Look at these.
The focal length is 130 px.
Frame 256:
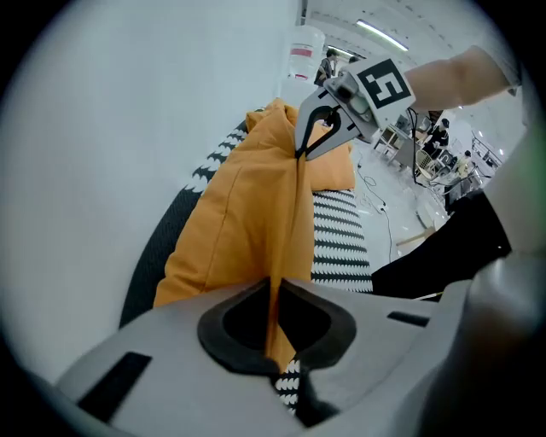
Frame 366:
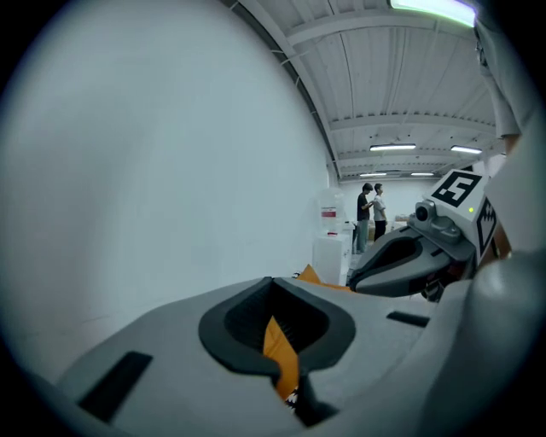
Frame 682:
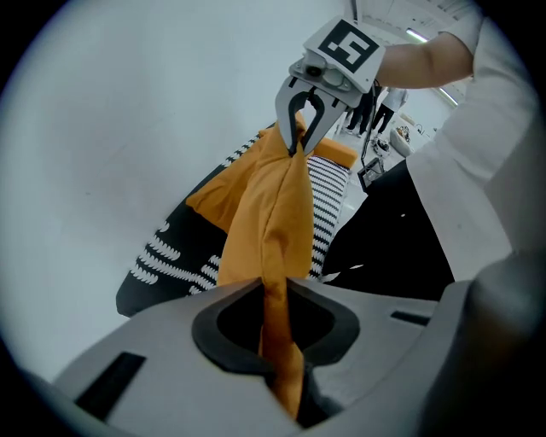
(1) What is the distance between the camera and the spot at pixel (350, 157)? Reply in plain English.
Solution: Roughly 37.9 inches.
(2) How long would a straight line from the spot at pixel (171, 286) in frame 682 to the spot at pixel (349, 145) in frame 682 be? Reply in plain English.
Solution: roughly 120.3 inches
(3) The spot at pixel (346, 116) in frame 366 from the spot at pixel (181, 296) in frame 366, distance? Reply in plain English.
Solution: It comes to 139.3 inches.
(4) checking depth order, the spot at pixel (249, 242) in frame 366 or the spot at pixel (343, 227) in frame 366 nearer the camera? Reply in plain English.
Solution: Going with the spot at pixel (249, 242) in frame 366.
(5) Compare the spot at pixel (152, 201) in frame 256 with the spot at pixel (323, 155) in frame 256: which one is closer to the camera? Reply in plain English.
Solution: The spot at pixel (152, 201) in frame 256 is in front.
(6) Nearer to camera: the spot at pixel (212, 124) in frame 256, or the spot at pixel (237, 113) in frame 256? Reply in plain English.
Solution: The spot at pixel (212, 124) in frame 256, by the look of it.
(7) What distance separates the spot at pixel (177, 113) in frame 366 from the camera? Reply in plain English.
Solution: Looks like 11.3 inches.
